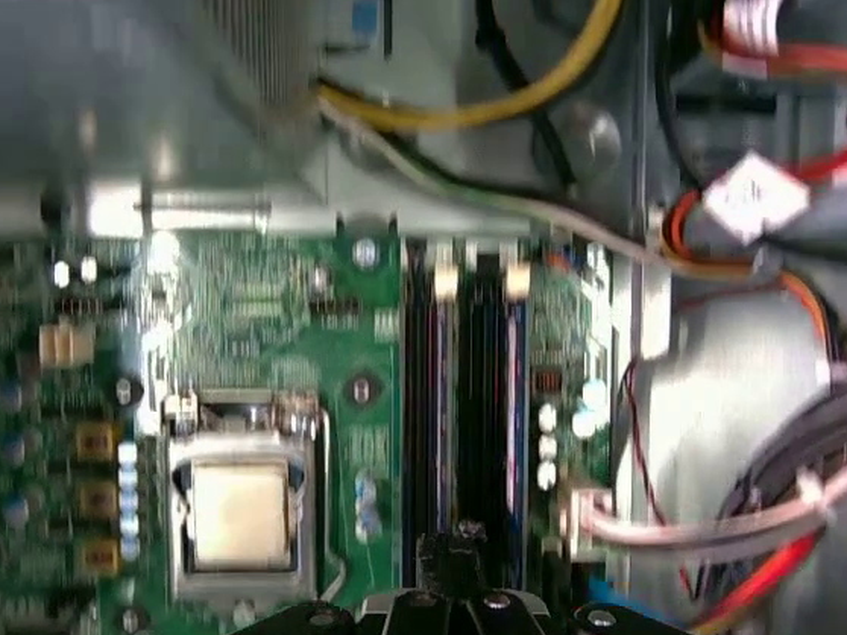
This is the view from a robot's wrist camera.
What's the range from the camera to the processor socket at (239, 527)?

0.188 metres

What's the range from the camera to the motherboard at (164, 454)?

0.187 metres

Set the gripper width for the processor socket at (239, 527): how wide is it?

0.031 metres

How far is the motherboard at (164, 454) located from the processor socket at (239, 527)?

0.033 metres

